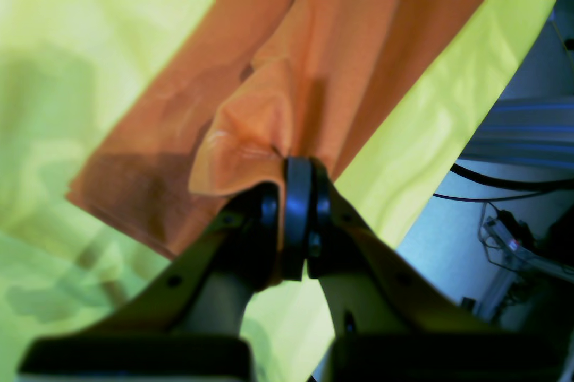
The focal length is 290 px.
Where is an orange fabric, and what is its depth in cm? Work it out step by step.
Location: (337, 54)
Edge pixels: (194, 33), (350, 161)
Apparent size = sqrt((350 - 194)**2 + (161 - 33)**2) = 202 px
Actual size ~ 12.4 cm
Distance = focal length * actual size / apparent size = 290 * 12.4 / 202 = 17.8 cm
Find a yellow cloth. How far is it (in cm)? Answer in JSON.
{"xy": [53, 62], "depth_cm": 13.5}
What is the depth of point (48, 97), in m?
0.138
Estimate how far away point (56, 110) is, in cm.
14.0
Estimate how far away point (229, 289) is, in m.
0.084
